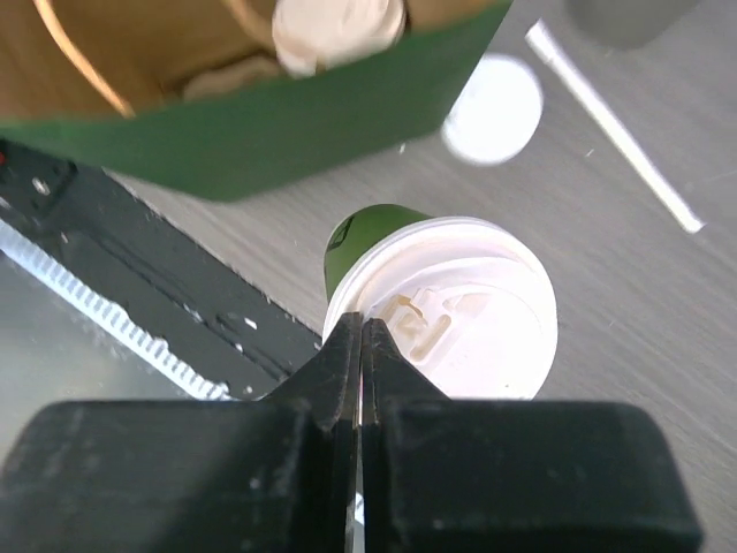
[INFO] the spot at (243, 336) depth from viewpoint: 45 cm
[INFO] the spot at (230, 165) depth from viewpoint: 30 cm
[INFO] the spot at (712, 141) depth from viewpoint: 41 cm
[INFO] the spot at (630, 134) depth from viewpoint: 41 cm
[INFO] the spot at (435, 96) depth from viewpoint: 28 cm
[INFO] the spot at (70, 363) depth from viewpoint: 46 cm
